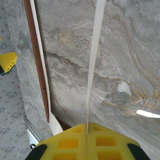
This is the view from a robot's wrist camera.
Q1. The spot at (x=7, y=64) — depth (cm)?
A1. I'd say 39 centimetres.

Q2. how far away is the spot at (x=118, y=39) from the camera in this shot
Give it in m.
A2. Somewhere near 0.16 metres.

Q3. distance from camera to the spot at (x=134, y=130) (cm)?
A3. It's about 18 centimetres away.

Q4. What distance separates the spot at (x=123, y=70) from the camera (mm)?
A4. Maybe 168 millimetres.

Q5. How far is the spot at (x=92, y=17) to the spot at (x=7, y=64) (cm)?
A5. That's roughly 31 centimetres.

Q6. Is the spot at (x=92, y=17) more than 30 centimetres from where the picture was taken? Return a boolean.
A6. false

